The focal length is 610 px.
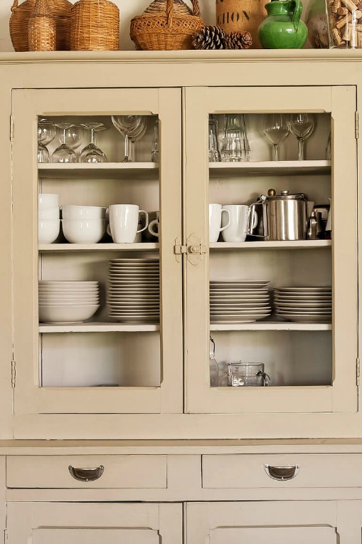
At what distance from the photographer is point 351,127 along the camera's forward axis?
1.72 meters

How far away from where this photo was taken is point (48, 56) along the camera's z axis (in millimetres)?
1719

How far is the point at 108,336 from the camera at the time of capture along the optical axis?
6.25ft

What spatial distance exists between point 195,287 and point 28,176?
0.57 metres

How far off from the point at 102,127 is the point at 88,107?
11 cm

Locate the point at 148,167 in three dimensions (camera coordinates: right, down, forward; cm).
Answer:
(-9, -30, 176)

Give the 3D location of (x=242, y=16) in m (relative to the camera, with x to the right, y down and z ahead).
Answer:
(0.20, -0.81, 1.93)

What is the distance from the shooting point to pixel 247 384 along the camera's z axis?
1.88 metres

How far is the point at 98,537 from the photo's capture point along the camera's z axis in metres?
1.70

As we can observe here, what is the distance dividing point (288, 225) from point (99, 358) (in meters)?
0.73

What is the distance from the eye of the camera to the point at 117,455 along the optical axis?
5.57 feet

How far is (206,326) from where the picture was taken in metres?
1.74

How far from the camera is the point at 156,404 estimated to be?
1733 millimetres

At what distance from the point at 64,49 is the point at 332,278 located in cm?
111

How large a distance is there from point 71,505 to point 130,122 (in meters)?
1.12

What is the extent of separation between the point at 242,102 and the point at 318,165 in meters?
0.28

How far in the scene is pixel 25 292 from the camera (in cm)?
173

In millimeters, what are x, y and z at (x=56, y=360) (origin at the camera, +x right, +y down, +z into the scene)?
(-391, 278, 1906)
